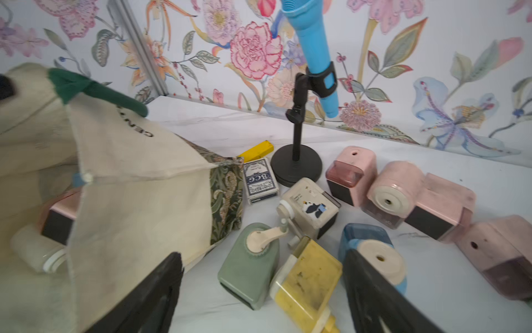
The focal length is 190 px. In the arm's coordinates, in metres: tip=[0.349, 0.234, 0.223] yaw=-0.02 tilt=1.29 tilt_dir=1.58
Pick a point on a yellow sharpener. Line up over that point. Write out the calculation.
Yellow sharpener: at (308, 285)
Where the gripper would land: (278, 331)
Offset right in the picture ≈ 0.039 m
Offset up in the picture ≈ 0.033 m
Picture right, in the arm's axes = (cos(yaw), sin(yaw)) = (cos(-0.02), sin(-0.02)) = (1.000, -0.020)
Picture up, in the arm's axes = (-sin(yaw), cos(yaw)) = (0.020, 1.000)
Move = offset right · picture right + offset up · picture up = 0.039 · (1.000, -0.020) + 0.033 · (0.020, 1.000) = (0.040, 0.032) m
New position = tip + move = (0.349, 0.234) + (0.040, 0.032) = (0.389, 0.266) m
Distance to move = √(0.040² + 0.032²) = 0.051 m
Lined up before moving (within 0.02 m)? 0.051 ≥ 0.02, so no
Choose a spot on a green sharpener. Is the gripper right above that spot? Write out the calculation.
Green sharpener: at (250, 271)
Where the gripper would land: (278, 331)
Offset right in the picture ≈ -0.028 m
Offset up in the picture ≈ 0.044 m
Picture right, in the arm's axes = (cos(yaw), sin(yaw)) = (cos(-0.02), sin(-0.02)) = (1.000, -0.020)
Picture up, in the arm's axes = (-sin(yaw), cos(yaw)) = (0.020, 1.000)
Move = offset right · picture right + offset up · picture up = -0.028 · (1.000, -0.020) + 0.044 · (0.020, 1.000) = (-0.027, 0.045) m
New position = tip + move = (0.349, 0.234) + (-0.027, 0.045) = (0.322, 0.279) m
Distance to move = √((-0.027)² + 0.045²) = 0.052 m
Lined up (within 0.02 m)? 0.052 ≥ 0.02, so no
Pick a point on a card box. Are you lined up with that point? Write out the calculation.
Card box: at (261, 181)
Where the gripper would land: (278, 331)
Offset right in the picture ≈ -0.019 m
Offset up in the picture ≈ 0.211 m
Picture right, in the arm's axes = (cos(yaw), sin(yaw)) = (cos(-0.02), sin(-0.02)) = (1.000, -0.020)
Picture up, in the arm's axes = (-sin(yaw), cos(yaw)) = (0.020, 1.000)
Move = offset right · picture right + offset up · picture up = -0.019 · (1.000, -0.020) + 0.211 · (0.020, 1.000) = (-0.015, 0.211) m
New position = tip + move = (0.349, 0.234) + (-0.015, 0.211) = (0.334, 0.445) m
Distance to move = √((-0.015)² + 0.211²) = 0.212 m
Lined up (within 0.02 m)? 0.212 ≥ 0.02, so no
